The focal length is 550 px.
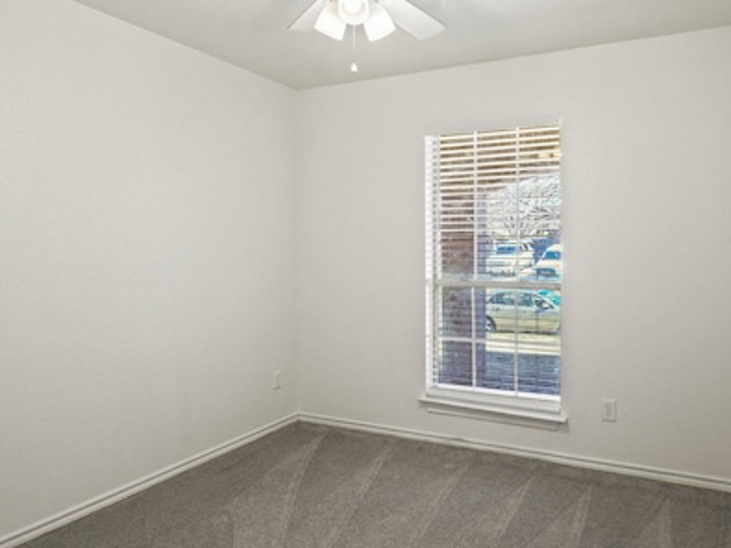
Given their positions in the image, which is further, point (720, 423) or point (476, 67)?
point (476, 67)

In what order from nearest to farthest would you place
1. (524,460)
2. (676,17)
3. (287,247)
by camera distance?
(676,17)
(524,460)
(287,247)

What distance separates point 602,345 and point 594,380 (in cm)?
22

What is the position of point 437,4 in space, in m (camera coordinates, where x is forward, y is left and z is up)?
(2.62, -0.36, 1.33)

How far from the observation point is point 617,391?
3097 millimetres

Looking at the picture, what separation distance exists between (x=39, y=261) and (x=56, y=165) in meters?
0.46

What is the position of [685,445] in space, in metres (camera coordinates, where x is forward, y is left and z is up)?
(2.91, -1.79, -0.96)

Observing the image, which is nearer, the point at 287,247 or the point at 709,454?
the point at 709,454

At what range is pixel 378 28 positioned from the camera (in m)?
2.29

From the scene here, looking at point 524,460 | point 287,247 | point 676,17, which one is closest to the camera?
point 676,17

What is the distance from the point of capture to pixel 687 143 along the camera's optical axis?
111 inches

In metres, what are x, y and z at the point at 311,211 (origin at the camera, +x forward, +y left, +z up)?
(4.23, 0.38, 0.48)

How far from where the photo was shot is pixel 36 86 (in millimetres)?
2734

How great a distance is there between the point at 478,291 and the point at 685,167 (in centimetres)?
147

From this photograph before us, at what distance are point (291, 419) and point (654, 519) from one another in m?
2.60

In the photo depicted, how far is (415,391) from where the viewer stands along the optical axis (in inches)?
151

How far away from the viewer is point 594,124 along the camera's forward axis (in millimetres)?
3083

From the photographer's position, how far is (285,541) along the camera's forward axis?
263 cm

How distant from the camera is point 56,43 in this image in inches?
110

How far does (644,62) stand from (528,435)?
2356 millimetres

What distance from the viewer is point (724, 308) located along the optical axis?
9.09 feet

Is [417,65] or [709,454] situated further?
[417,65]

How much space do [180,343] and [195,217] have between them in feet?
2.50
